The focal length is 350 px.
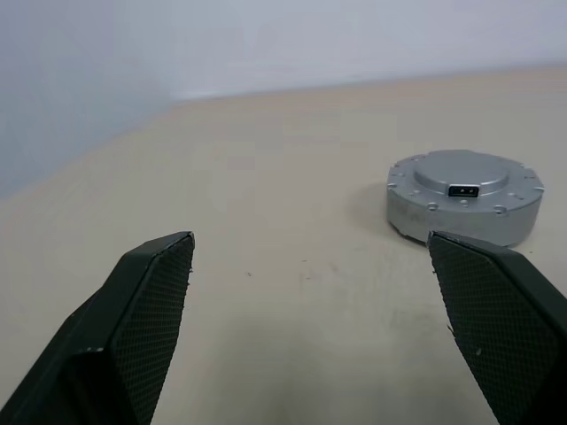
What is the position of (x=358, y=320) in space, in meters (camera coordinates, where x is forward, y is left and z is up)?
(0.173, -0.037, -0.052)

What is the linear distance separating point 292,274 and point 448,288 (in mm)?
128

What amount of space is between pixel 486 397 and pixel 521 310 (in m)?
0.024

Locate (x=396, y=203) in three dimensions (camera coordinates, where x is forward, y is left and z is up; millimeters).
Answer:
(221, -72, 9)

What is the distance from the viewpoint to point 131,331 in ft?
0.201

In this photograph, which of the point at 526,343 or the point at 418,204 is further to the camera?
the point at 418,204

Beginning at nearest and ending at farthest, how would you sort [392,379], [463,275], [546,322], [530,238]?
[546,322]
[463,275]
[392,379]
[530,238]

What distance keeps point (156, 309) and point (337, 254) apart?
0.168 meters

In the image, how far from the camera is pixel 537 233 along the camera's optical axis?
0.220 metres

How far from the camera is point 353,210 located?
0.270 metres

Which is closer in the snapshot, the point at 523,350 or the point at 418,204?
the point at 523,350

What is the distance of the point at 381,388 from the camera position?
0.118m

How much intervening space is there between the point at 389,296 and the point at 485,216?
6.9 cm

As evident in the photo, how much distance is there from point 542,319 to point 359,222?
0.649ft

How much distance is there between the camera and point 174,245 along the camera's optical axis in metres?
0.087

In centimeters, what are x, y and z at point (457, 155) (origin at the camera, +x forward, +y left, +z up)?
(23.4, -11.8, 4.2)

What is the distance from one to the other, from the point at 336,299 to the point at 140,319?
14.0 centimetres

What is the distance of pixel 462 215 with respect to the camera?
0.193 m

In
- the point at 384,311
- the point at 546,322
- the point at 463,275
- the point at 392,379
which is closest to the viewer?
the point at 546,322

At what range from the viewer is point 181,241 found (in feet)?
0.302

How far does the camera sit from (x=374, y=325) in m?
0.168

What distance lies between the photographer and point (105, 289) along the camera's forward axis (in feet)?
0.215

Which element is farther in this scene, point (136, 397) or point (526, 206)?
point (526, 206)
